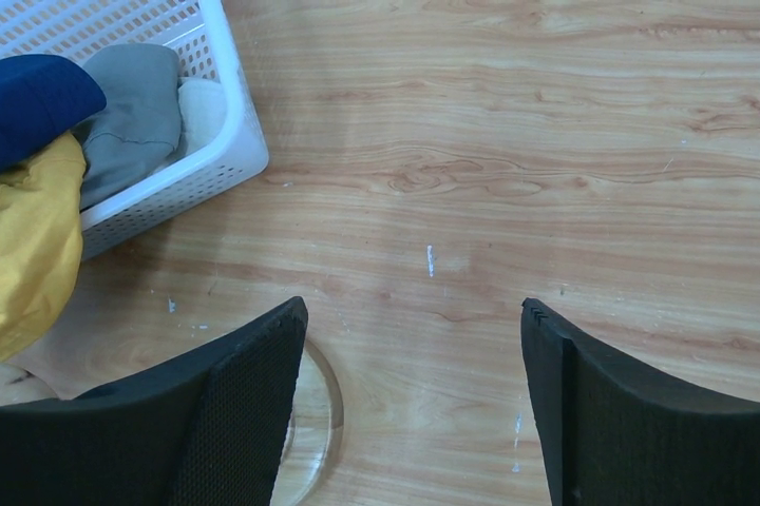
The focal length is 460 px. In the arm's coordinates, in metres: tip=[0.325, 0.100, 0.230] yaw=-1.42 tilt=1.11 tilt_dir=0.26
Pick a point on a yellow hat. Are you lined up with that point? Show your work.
Yellow hat: at (34, 192)
Going straight down, the gripper lands at: (484, 337)
Offset right in the picture ≈ -0.290 m
Offset up in the picture ≈ 0.094 m
Picture right, in the arm's axes = (cos(yaw), sin(yaw)) = (cos(-1.42), sin(-1.42)) = (0.150, -0.989)
Picture up, in the arm's axes = (-sin(yaw), cos(yaw)) = (0.989, 0.150)
Move = offset right × picture right + offset up × picture up = -0.290 × (0.150, -0.989) + 0.094 × (0.989, 0.150) = (0.049, 0.301) m
Target = tip + move = (0.325, 0.100) + (0.049, 0.301) = (0.374, 0.401) m
Length of the move = √(0.049² + 0.301²) = 0.305 m
Lined up (within 0.02 m)? 0.305 ≥ 0.02, so no
